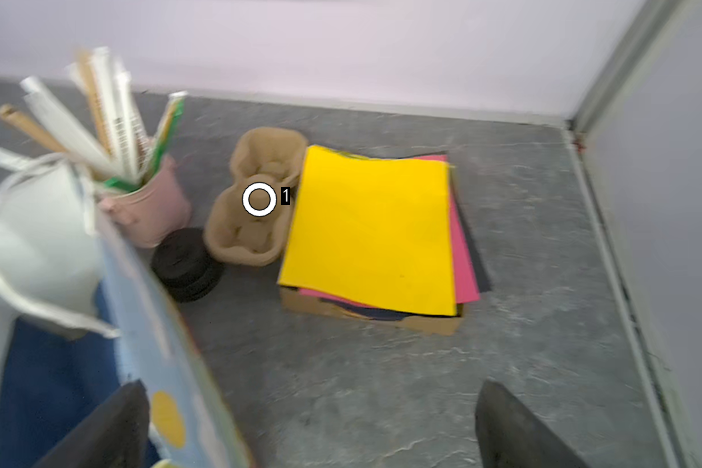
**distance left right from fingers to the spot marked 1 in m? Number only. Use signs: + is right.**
-0.062

